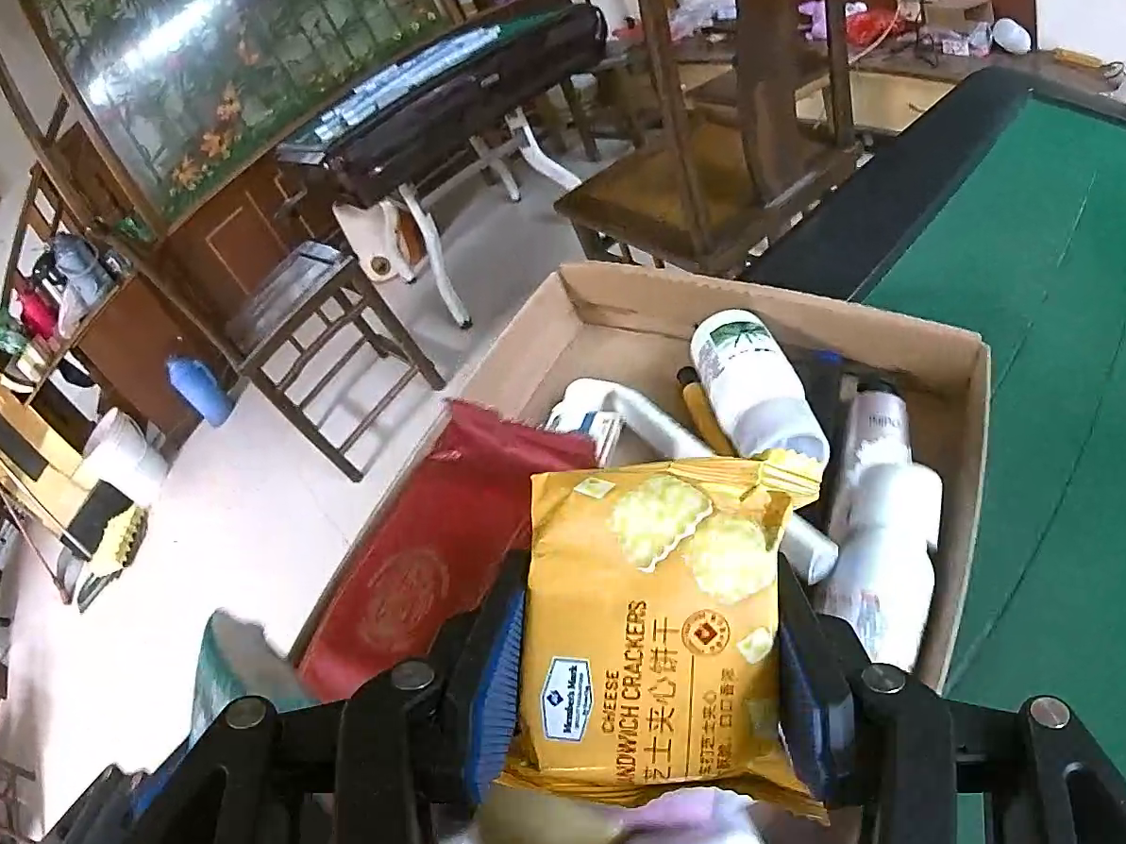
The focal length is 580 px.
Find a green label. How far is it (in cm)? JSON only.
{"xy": [745, 377], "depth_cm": 20.3}
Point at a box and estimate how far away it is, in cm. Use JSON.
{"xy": [966, 443], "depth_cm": 18.0}
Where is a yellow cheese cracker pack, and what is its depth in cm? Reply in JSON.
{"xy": [655, 617], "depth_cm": 9.8}
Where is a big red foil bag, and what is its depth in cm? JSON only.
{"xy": [433, 575], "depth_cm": 17.8}
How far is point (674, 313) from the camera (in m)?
0.265
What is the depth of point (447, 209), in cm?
244.5
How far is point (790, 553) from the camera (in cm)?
16.2
